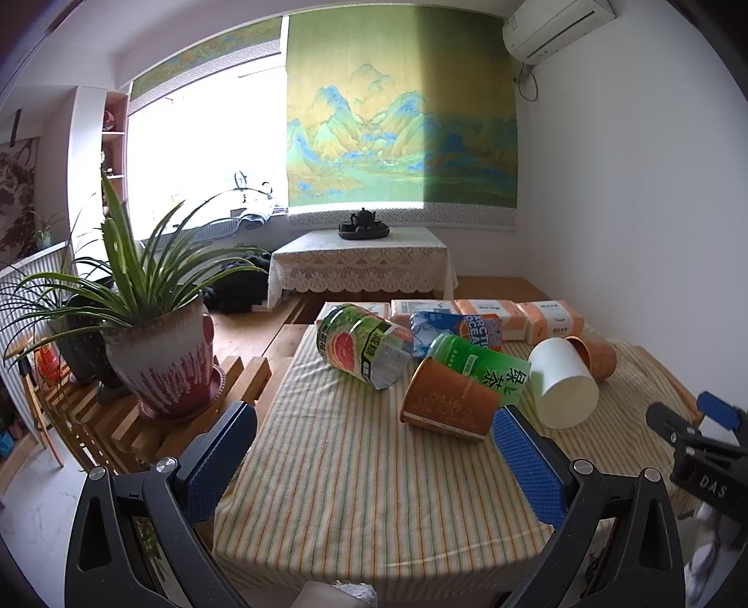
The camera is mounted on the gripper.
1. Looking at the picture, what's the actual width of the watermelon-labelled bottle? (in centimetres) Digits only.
7.6
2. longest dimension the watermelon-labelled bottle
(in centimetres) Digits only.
12.5
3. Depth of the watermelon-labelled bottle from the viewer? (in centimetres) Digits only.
32.3
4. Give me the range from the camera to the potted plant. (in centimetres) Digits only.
24.8
